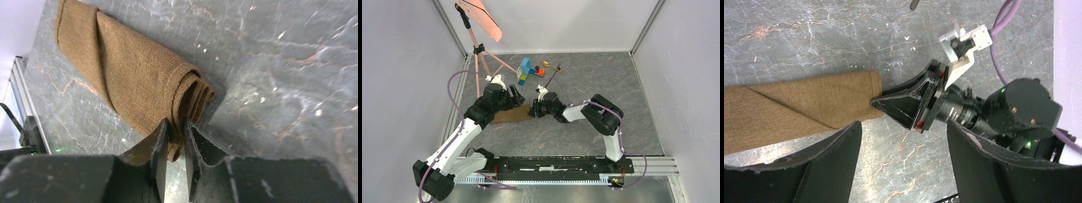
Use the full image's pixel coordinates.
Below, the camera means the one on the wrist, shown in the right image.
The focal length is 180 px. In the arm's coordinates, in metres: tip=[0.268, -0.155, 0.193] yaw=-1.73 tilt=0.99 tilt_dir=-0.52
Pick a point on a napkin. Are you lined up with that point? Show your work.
Napkin: at (808, 101)
Where the gripper would land if lowered straight down: (855, 115)
Gap right in the image ≈ -0.067 m
Gap up in the image ≈ 0.023 m
Image right, in the arm's axes = (cos(yaw), sin(yaw)) = (cos(-1.73), sin(-1.73)) = (-0.159, -0.987)
Image up, in the arm's axes = (-sin(yaw), cos(yaw)) = (0.987, -0.159)
Move = gap right × image right + gap up × image up = -0.067 × (-0.159, -0.987) + 0.023 × (0.987, -0.159) = (0.033, 0.062) m
Target = tip + move = (0.268, -0.155) + (0.033, 0.062) = (0.301, -0.093) m
Distance to move = √(0.033² + 0.062²) = 0.070 m
Lined up (within 0.02 m)? 0.070 ≥ 0.02, so no
